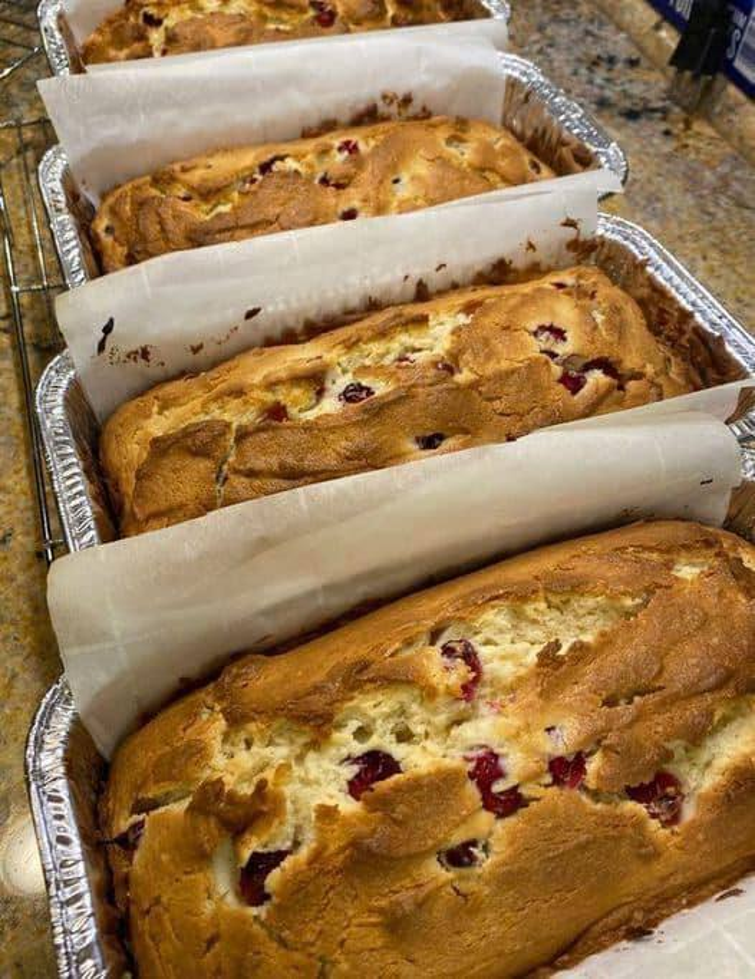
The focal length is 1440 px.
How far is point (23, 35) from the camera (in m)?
0.66
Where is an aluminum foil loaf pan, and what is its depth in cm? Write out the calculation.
Position in the image: (521, 114)
Edges: (48, 217), (590, 118)
Size in the image = sqrt((590 - 48)^2 + (217 - 118)^2) = 551 px
True size: about 20.2 cm
Depth = focal length * true size / size in the image = 1440 * 20.2 / 551 = 52.8 cm
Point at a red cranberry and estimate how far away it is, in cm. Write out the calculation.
Position in the image: (487, 781)
Edges: (477, 752), (511, 814)
Size in the image = sqrt((511 - 477)^2 + (814 - 752)^2) = 71 px
True size: about 1.7 cm
Depth = focal length * true size / size in the image = 1440 * 1.7 / 71 = 34.5 cm
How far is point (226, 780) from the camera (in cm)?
35.7
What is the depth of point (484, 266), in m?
0.48
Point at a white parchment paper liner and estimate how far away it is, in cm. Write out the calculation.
Position in the image: (359, 550)
Edges: (61, 642), (732, 435)
Size in the image = sqrt((732 - 61)^2 + (642 - 435)^2) = 702 px
True size: about 19.3 cm
Depth = focal length * true size / size in the image = 1440 * 19.3 / 702 = 39.6 cm
